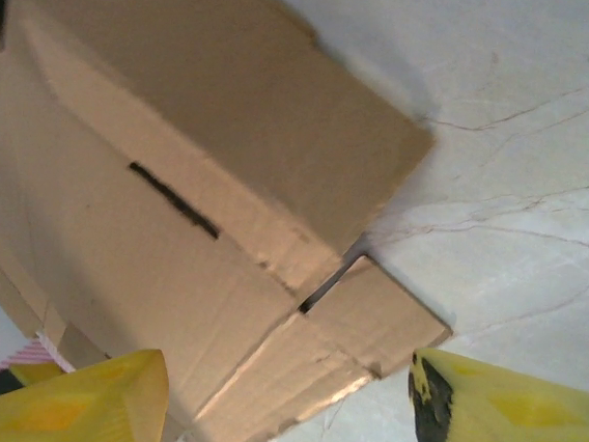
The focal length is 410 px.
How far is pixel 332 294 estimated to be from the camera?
17.8 cm

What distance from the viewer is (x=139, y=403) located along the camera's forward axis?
0.077 metres

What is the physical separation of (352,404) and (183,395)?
201mm

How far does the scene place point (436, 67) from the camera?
0.110 m

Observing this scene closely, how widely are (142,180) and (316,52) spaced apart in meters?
0.127

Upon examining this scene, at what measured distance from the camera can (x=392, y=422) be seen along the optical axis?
19.9 centimetres

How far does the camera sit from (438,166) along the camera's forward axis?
0.123 metres

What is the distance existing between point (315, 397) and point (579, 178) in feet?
0.578

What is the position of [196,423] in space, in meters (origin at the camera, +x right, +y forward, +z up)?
(-0.091, 0.373, -0.187)

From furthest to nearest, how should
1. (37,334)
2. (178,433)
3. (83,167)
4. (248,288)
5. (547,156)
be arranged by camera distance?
(37,334) → (178,433) → (83,167) → (248,288) → (547,156)

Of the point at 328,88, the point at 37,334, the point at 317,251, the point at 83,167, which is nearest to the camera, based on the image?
the point at 328,88

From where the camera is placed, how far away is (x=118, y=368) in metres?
0.080

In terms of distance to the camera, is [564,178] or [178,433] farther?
[178,433]

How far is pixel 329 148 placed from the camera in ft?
0.433

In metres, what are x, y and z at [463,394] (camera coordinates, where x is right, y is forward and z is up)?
(0.028, 0.070, -0.029)

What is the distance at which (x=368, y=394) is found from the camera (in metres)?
0.199

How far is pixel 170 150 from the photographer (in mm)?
165

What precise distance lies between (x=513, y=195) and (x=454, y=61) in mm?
40

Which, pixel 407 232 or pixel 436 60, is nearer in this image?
pixel 436 60

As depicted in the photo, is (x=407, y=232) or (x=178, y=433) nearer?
(x=407, y=232)

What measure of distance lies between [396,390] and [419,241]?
0.083 meters

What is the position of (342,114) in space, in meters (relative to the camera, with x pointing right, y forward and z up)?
(0.015, 0.128, 0.033)

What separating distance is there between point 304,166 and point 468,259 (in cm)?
6.1
